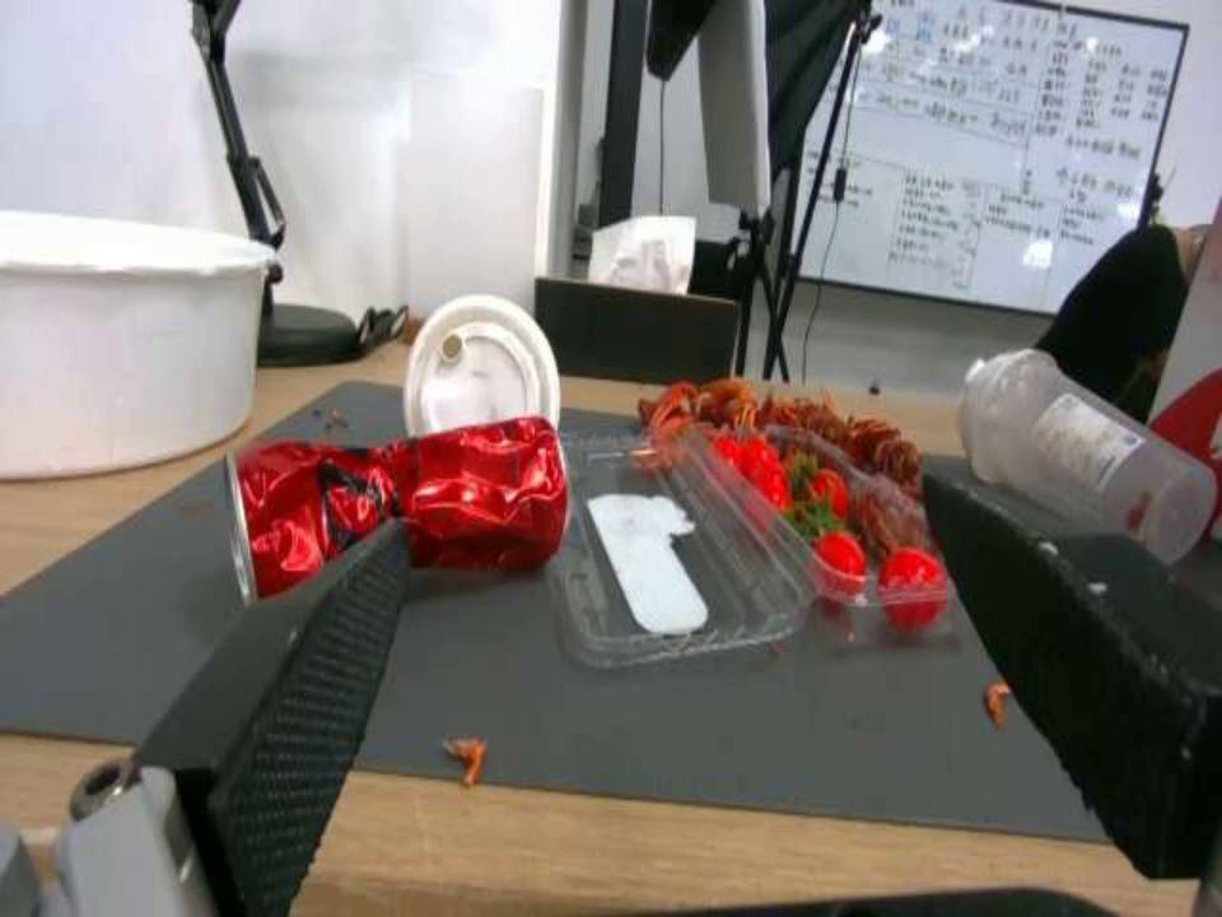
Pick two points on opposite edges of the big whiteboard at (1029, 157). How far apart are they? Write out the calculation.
True size: about 126.6 cm
Endpoints: (838, 127), (1150, 176)
Apparent size = sqrt((1150 - 838)^2 + (176 - 127)^2) = 316 px
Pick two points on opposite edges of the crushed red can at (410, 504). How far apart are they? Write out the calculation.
True size: about 12.7 cm
Endpoints: (233, 525), (565, 486)
Apparent size = sqrt((565 - 233)^2 + (525 - 486)^2) = 334 px
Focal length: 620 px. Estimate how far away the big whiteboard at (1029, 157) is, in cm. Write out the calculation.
Depth = focal length * true size / apparent size = 620 * 126.6 / 316 = 248.4 cm
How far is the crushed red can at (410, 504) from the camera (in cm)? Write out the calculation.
Depth = focal length * true size / apparent size = 620 * 12.7 / 334 = 23.6 cm
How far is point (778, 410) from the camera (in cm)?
51.9
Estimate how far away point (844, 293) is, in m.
2.700
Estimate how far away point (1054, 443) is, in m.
0.434
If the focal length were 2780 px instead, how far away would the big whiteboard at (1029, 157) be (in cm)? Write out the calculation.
Depth = focal length * true size / apparent size = 2780 * 126.6 / 316 = 1113.8 cm
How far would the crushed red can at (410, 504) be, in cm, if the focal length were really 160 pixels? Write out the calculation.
Depth = focal length * true size / apparent size = 160 * 12.7 / 334 = 6.1 cm
